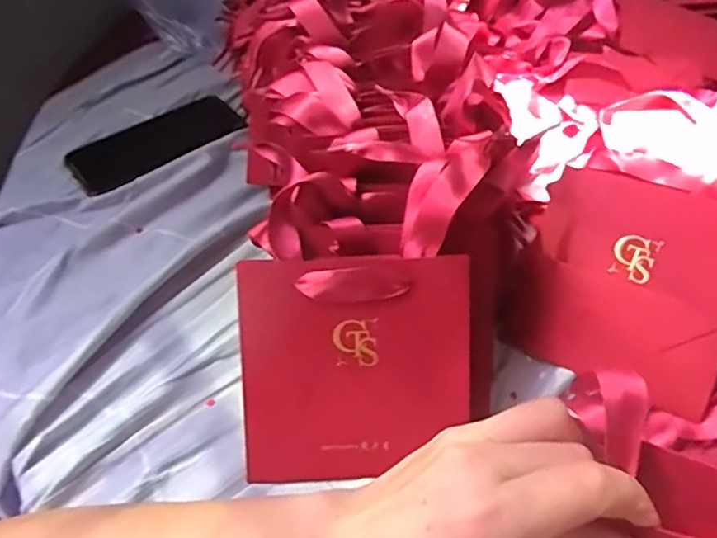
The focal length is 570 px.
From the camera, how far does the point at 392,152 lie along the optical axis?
1.187 feet

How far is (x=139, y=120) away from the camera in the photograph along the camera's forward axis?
589 mm

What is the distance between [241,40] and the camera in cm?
55.6

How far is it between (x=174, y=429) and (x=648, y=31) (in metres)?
0.646

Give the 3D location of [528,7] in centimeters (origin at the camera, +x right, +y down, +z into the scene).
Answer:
(19.8, -30.5, 66.0)

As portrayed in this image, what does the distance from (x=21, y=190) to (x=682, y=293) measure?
0.541 m

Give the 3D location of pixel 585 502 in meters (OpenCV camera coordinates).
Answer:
(0.077, 0.079, 0.192)

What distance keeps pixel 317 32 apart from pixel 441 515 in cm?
38.8

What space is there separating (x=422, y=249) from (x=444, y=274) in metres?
0.020

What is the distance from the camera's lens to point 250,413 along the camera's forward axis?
352 millimetres

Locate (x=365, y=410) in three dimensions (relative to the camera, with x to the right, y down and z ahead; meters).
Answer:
(0.005, 0.088, 0.358)

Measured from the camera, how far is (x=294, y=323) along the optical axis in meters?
0.345

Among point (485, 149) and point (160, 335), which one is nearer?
point (485, 149)

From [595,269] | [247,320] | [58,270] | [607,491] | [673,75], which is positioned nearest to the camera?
[607,491]

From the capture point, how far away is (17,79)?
0.940m

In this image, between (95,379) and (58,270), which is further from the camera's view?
(58,270)

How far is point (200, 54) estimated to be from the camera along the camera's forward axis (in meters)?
0.674

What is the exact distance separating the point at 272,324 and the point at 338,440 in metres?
0.084

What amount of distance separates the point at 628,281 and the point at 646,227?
39 mm

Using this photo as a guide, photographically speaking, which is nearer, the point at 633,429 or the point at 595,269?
the point at 633,429

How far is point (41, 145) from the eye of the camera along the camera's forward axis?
1.882ft

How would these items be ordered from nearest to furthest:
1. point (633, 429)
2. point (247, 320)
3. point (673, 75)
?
point (633, 429) → point (247, 320) → point (673, 75)

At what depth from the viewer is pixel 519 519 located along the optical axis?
190mm
